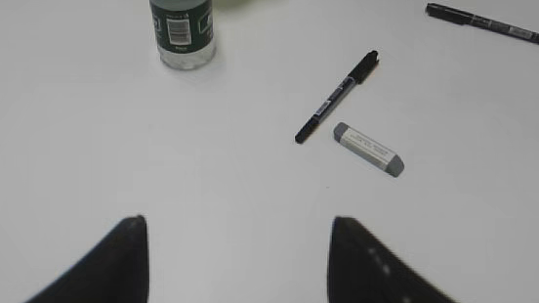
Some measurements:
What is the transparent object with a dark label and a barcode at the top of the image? A bottle or similar container.
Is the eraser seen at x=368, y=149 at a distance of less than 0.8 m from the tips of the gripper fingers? Yes.
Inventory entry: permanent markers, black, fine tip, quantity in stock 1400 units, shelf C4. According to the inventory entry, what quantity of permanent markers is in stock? The inventory entry lists 1400 units in stock.
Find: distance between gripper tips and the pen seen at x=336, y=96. roughly 0.355 m
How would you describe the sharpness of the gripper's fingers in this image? The gripper's fingers appear dark and blurred at the bottom edge of the image.
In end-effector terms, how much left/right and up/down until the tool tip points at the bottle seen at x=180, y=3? The offset is 0.046 m left and 0.017 m up.
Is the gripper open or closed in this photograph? It is open.
